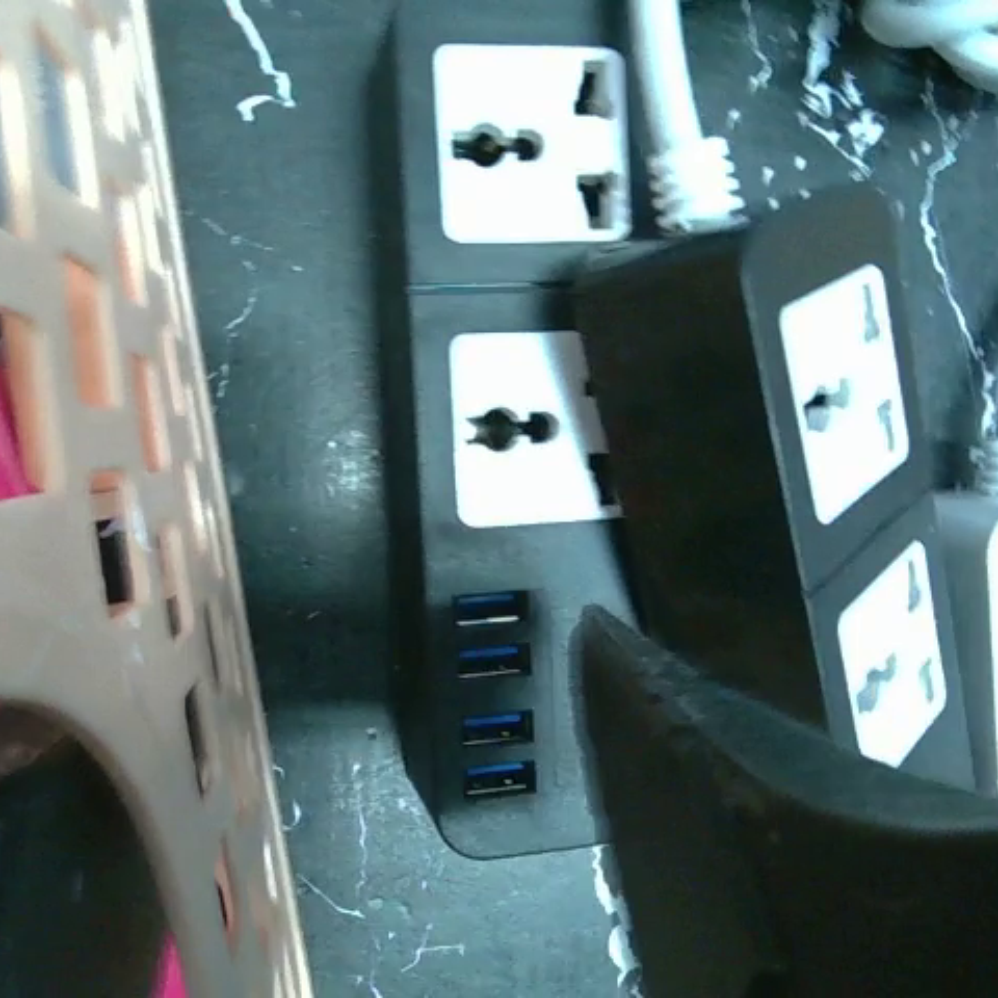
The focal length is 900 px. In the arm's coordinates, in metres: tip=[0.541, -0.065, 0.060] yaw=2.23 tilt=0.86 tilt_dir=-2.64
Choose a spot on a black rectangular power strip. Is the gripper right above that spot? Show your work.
Black rectangular power strip: at (418, 626)
Where the gripper would land: (364, 587)
Error right in the image: about 0.007 m
Error up in the image: about -0.004 m
Image right, in the arm's axes = (cos(yaw), sin(yaw)) = (cos(2.23), sin(2.23)) = (-0.612, 0.790)
Image up, in the arm's axes = (-sin(yaw), cos(yaw)) = (-0.790, -0.612)
Move = error right * image right + error up * image up = 0.007 * (-0.612, 0.790) + (-0.004) * (-0.790, -0.612) = (-0.001, 0.008) m
Goal = tip + move = (0.541, -0.065) + (-0.001, 0.008) = (0.540, -0.057) m
Length of the move = sqrt((-0.001)^2 + 0.008^2) = 0.008 m
Lined up (within 0.02 m)? 0.008 < 0.02, so yes
